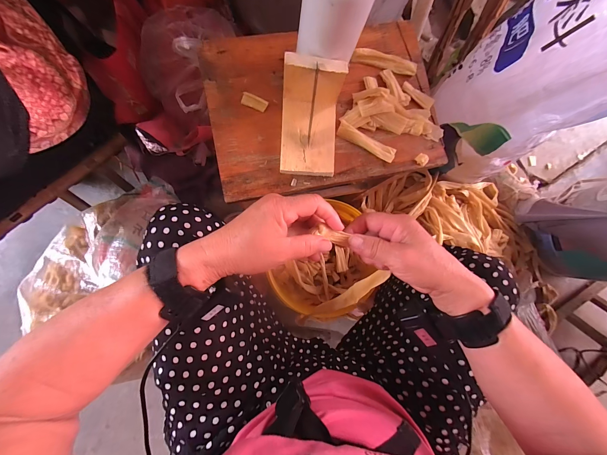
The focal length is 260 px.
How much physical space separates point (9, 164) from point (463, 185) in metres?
0.927

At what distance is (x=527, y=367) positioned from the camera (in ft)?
0.784

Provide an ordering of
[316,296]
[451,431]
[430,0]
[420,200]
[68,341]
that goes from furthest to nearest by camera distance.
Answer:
[420,200]
[316,296]
[430,0]
[451,431]
[68,341]

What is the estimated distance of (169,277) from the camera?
213 mm

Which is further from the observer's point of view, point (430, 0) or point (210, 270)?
point (430, 0)

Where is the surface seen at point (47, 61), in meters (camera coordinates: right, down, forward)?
(-0.376, -0.244, 0.375)

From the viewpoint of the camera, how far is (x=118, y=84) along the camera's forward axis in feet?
1.799

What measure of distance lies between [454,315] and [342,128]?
0.279 m

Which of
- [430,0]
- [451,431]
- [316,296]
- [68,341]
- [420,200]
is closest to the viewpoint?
[68,341]

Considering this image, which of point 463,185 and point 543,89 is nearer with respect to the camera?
point 543,89

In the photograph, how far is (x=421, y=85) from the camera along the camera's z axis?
0.397 metres

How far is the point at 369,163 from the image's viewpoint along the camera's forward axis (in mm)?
383

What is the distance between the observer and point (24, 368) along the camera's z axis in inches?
7.44

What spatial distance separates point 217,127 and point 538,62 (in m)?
0.447

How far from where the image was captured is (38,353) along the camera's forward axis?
0.635ft

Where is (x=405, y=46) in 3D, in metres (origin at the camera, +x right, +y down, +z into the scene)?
(0.160, -0.285, 0.401)

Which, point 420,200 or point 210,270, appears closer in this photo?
point 210,270

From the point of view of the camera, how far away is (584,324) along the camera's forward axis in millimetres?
762

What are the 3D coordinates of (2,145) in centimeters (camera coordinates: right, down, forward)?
(-38.6, -10.6, 32.7)

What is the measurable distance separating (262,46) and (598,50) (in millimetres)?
414

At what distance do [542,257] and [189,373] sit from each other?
1.021 meters

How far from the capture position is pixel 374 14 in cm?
49.0

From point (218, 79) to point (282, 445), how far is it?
439 millimetres
